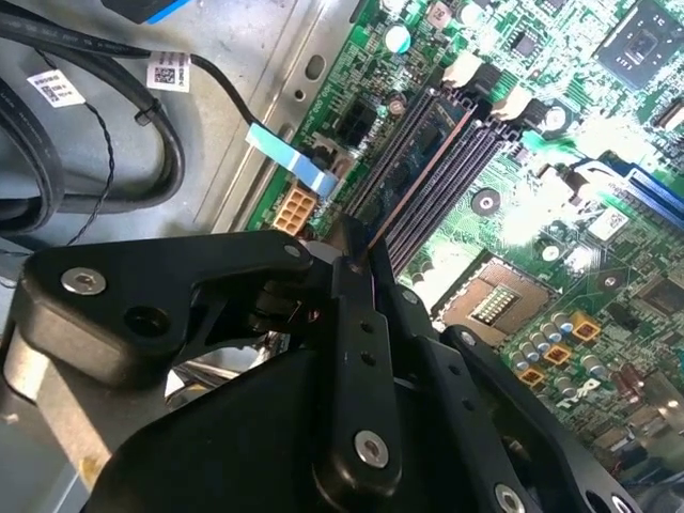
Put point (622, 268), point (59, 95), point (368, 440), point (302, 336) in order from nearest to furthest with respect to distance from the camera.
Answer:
point (368, 440) → point (302, 336) → point (59, 95) → point (622, 268)

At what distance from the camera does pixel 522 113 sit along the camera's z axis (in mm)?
137

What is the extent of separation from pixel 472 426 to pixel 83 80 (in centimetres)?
17.5

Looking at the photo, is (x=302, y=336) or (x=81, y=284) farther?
(x=302, y=336)

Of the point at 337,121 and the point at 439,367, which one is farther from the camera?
the point at 337,121

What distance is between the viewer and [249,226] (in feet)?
0.591

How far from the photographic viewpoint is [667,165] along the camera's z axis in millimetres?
163

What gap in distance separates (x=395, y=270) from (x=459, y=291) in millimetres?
33

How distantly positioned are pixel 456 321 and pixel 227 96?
0.142 m

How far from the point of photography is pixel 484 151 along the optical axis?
0.510ft

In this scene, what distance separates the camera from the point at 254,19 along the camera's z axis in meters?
0.153

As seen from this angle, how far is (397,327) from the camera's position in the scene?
108 mm

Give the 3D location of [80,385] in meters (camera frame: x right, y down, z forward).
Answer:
(-0.040, 0.020, 0.064)

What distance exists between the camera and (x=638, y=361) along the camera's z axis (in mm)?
218

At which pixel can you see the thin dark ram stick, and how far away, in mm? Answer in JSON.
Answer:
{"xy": [417, 176], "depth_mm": 160}

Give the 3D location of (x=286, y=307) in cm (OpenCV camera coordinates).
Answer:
(-1.4, 1.4, 11.2)

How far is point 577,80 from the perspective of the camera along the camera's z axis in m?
0.148

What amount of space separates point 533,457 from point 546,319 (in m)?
0.130
